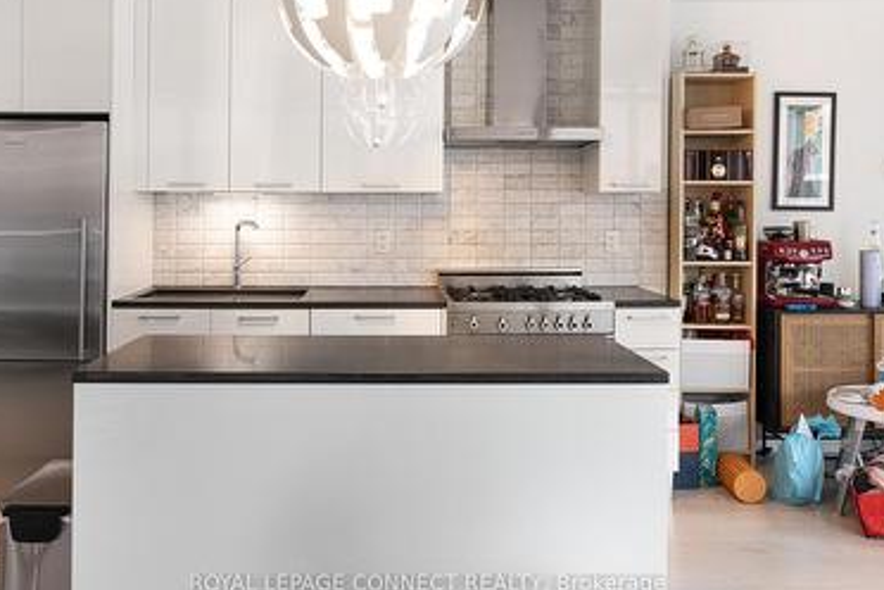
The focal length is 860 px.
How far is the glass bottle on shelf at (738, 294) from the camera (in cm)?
494.1
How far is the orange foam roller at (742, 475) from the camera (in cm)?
440.6
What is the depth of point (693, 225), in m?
4.977
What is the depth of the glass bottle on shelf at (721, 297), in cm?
491.8
